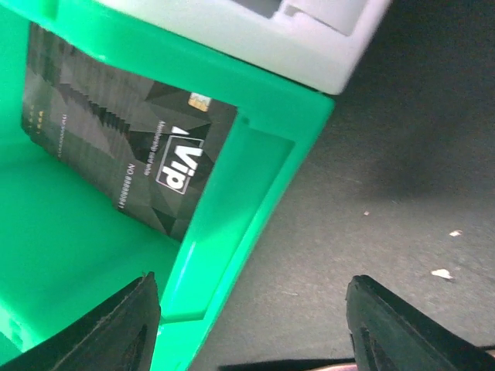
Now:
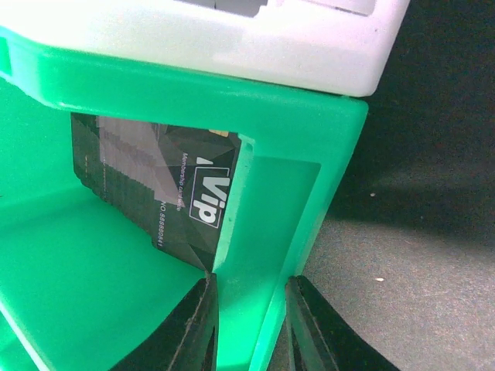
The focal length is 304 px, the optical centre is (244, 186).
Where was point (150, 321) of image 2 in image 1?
[88, 256]
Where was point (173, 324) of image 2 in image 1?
on the gripper
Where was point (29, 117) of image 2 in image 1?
out of view
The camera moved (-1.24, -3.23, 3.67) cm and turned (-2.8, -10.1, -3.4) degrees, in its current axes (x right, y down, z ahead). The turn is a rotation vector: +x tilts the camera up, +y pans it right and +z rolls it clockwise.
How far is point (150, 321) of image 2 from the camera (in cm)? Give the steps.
Match in image 1: (88, 256)
Lens distortion: small
Without the rotation = (88, 256) rotated by (2.8, 10.1, 3.4) degrees = (149, 229)
Disparity in y = 229 - 321 = -92 px
Pixels from centre = 229 - 186 = 43 px
Depth = (focal length × move down - pixels from centre × move ahead) / disparity = (304 × (-3.23) - 43 × 3.67) / (-92) = (-981.92 - 157.81) / (-92) = -1139.73 / (-92) = 12.4 cm
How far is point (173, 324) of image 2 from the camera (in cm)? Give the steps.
Match in image 1: it moves with the camera, so can't triangulate
Depth by eye ≈ 6.2 cm
